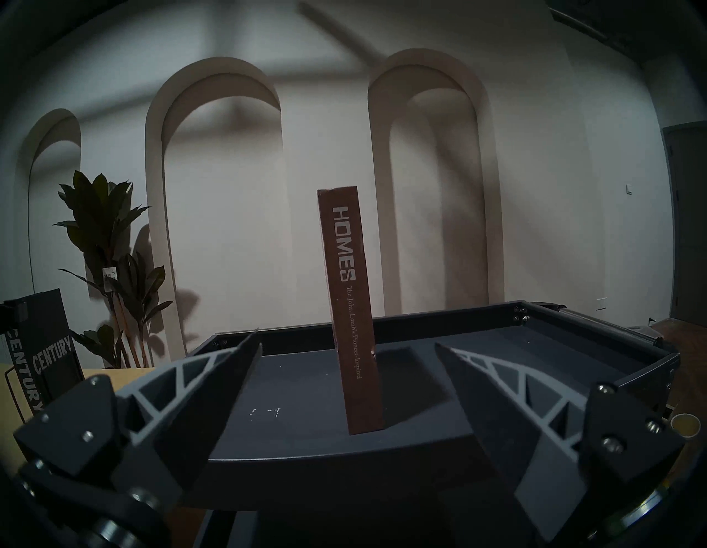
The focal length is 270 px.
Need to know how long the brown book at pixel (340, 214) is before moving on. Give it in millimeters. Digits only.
269
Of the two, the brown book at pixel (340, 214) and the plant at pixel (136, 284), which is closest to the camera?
brown book
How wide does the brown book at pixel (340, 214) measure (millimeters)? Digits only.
41
